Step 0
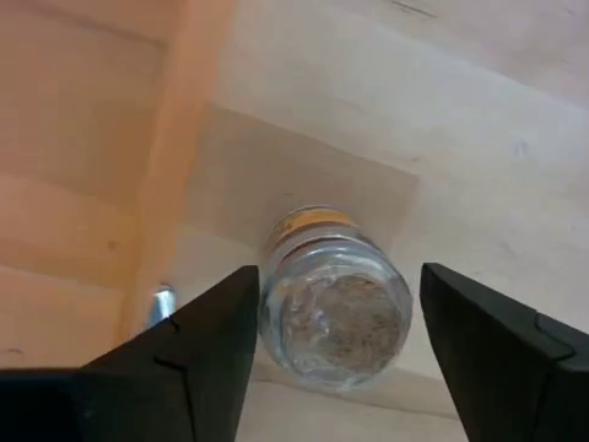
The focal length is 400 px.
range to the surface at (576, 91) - 14.1 cm
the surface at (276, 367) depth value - 16.1 cm
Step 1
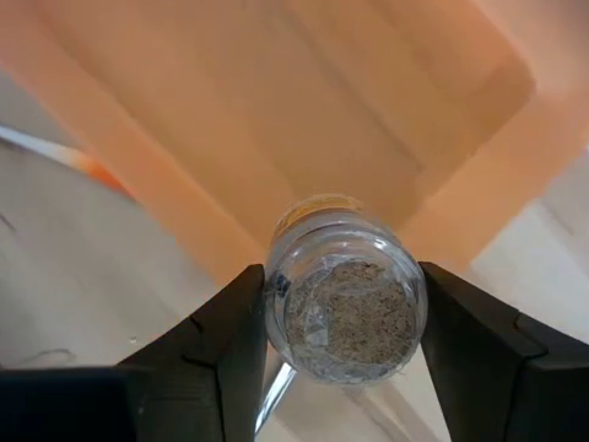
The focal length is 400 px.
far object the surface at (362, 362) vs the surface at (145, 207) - The surface at (145, 207)
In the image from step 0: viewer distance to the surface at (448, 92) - 14.0 cm
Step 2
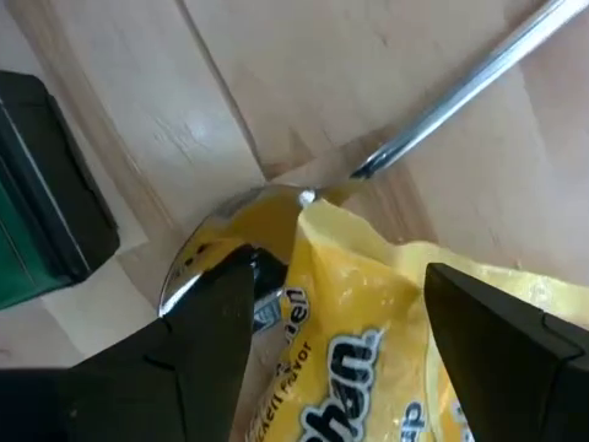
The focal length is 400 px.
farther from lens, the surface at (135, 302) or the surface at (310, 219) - The surface at (135, 302)
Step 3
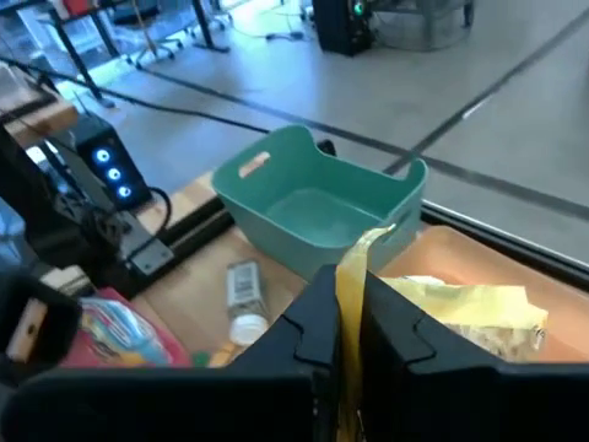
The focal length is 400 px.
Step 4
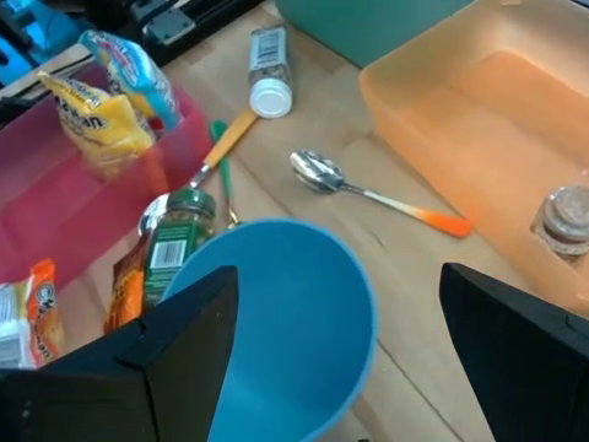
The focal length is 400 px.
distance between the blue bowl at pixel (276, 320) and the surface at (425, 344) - 11.3 cm
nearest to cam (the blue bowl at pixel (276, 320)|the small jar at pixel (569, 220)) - The small jar
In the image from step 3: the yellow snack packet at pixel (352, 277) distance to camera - 8.7 cm
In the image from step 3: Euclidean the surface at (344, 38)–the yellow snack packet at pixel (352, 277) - 359.5 cm
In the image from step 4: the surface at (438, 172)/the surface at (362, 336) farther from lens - The surface at (438, 172)
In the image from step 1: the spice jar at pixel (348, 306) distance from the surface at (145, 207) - 14.9 cm
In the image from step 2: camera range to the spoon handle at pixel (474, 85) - 12.4 cm
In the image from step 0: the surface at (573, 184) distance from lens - 14.9 cm
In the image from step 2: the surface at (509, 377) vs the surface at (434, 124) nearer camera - The surface at (509, 377)
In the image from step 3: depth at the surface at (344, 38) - 331.1 cm
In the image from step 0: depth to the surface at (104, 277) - 15.0 cm
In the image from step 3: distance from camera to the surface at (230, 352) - 48.0 cm
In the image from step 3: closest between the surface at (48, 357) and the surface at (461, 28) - The surface at (48, 357)
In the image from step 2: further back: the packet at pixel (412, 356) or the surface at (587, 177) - The surface at (587, 177)
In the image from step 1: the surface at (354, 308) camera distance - 8.9 cm
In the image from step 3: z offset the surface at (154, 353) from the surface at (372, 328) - 33.4 cm
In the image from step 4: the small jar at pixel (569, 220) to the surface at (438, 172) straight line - 10.4 cm
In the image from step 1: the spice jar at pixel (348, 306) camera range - 8.9 cm
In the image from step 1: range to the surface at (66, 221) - 20.7 cm
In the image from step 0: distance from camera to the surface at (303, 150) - 14.3 cm
